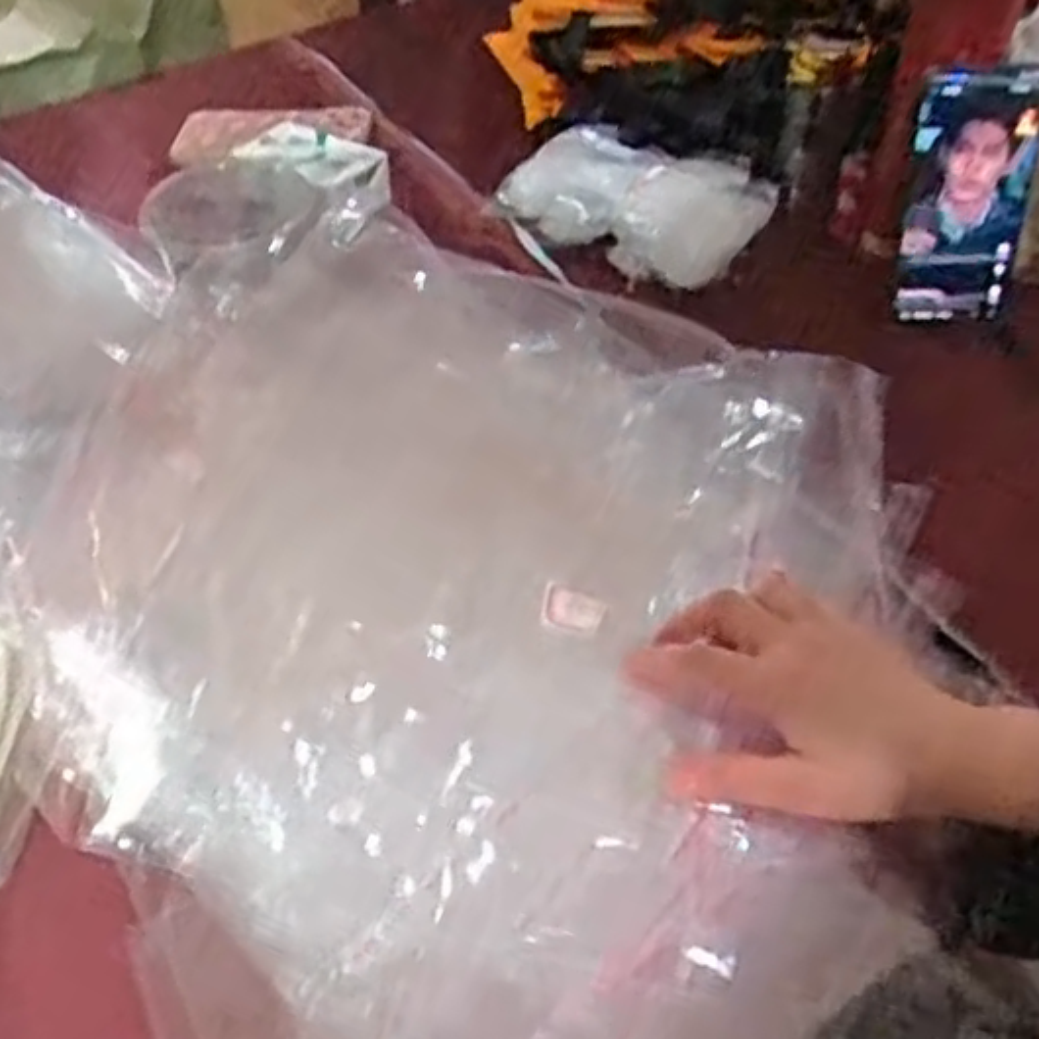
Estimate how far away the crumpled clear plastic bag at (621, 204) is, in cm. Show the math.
Endpoints: (506, 176), (749, 242)
Physical span: about 18.3 cm
Apparent span = sqrt((749 - 506)^2 + (242 - 176)^2) = 252 px
Focal length: about 1190 px
Depth = focal length * physical span / apparent span = 1190 * 18.3 / 252 = 86.4 cm
